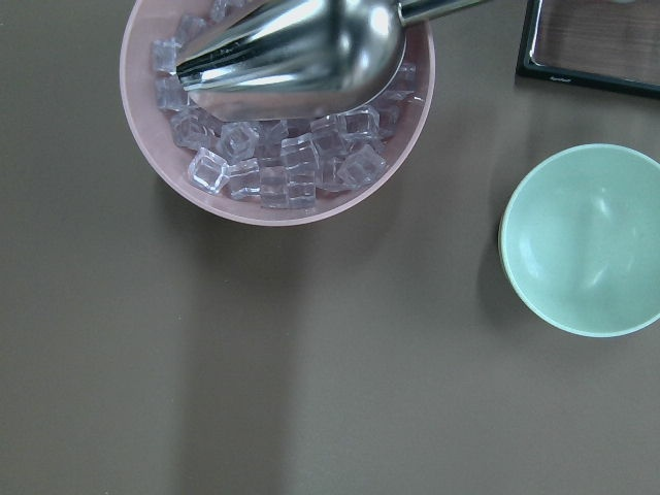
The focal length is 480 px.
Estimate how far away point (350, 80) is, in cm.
30.0
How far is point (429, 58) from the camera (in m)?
0.305
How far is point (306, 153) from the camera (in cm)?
33.8
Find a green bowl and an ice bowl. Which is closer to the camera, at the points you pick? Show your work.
Green bowl: at (581, 226), depth: about 38.3 cm
Ice bowl: at (155, 18), depth: about 32.1 cm
Comparison: 32.1 < 38.3
Closer: ice bowl
